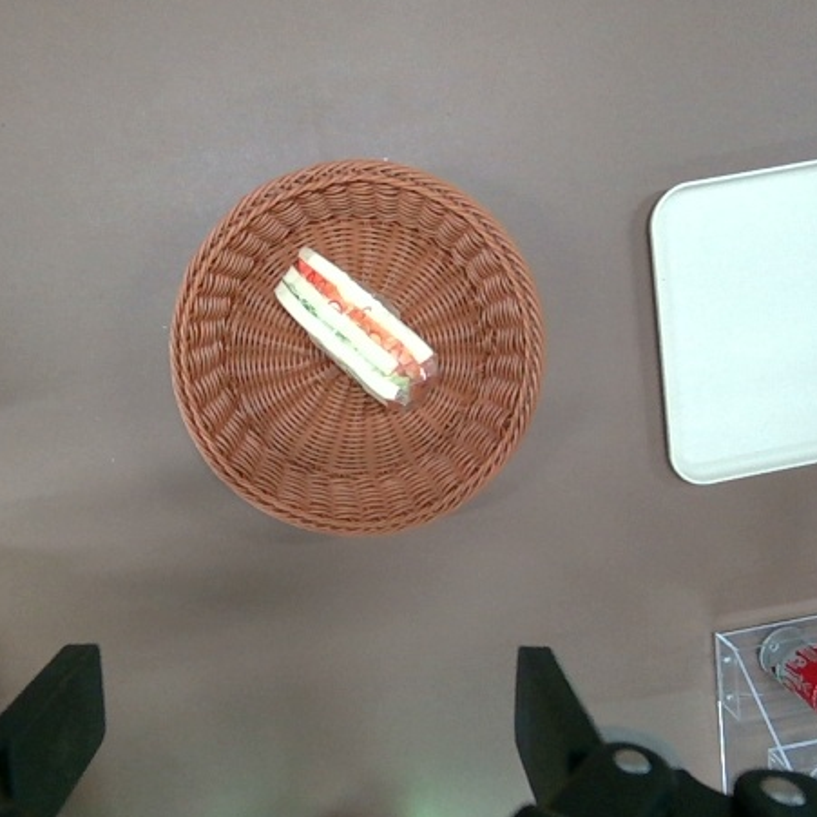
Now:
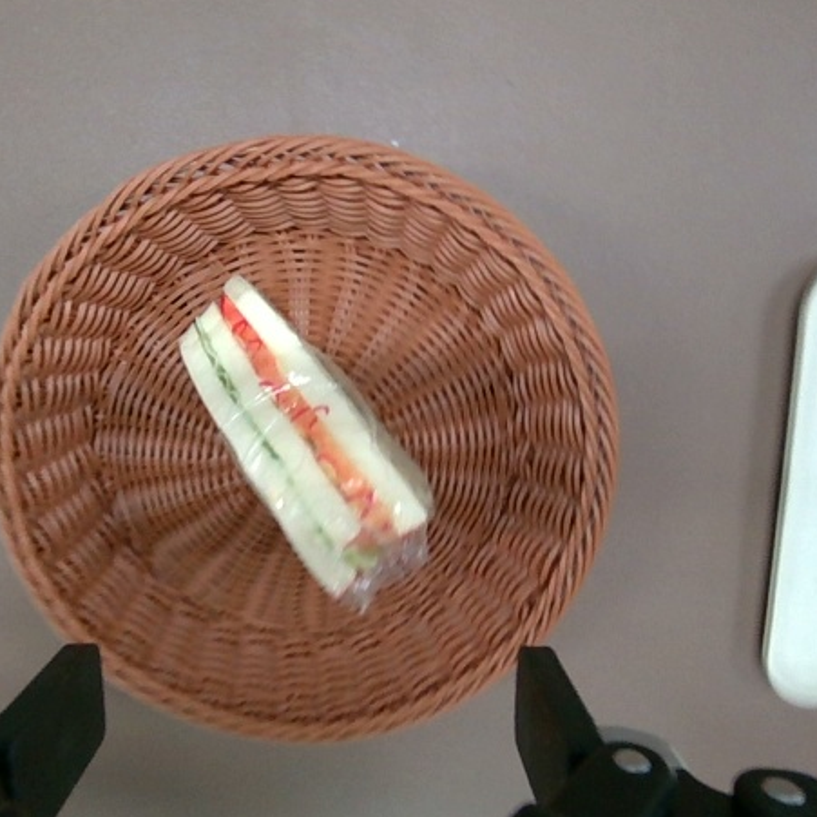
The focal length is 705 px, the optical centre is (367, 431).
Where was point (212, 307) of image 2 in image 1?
[291, 268]
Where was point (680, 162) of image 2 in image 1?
[559, 146]
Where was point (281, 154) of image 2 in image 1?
[325, 173]
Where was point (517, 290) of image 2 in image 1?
[469, 234]
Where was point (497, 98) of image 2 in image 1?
[443, 124]
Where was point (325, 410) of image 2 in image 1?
[368, 309]
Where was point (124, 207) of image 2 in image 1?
[240, 214]
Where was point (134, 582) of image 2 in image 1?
[259, 450]
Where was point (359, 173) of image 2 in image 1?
[369, 177]
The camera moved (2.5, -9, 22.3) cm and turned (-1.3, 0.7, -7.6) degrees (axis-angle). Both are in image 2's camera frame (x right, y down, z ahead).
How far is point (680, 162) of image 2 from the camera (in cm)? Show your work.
In image 1: (559, 146)
Lens distortion: small
Without the rotation = (559, 146) rotated by (1.3, -0.7, 7.6) degrees = (589, 156)
Parallax in x = 589 - 680 = -91 px
Pixels from centre = 589 - 367 = 222 px
Depth = (focal length · move right - pixels from centre · move ahead) / parallax = (705 · 2.5 - 222 · 22.3) / (-91) = (1762.5 - 4950.6) / (-91) = -3188.1 / (-91) = 35.0 cm
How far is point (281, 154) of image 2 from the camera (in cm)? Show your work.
In image 1: (325, 173)
Lens distortion: small
Without the rotation = (325, 173) rotated by (1.3, -0.7, 7.6) degrees = (352, 151)
Parallax in x = 352 - 281 = 71 px
Pixels from centre = 352 - 367 = -15 px
Depth = (focal length · move right - pixels from centre · move ahead) / parallax = (705 · 2.5 - (-15) · 22.3) / 71 = (1762.5 - (-334.5)) / 71 = 2097 / 71 = 29.5 cm
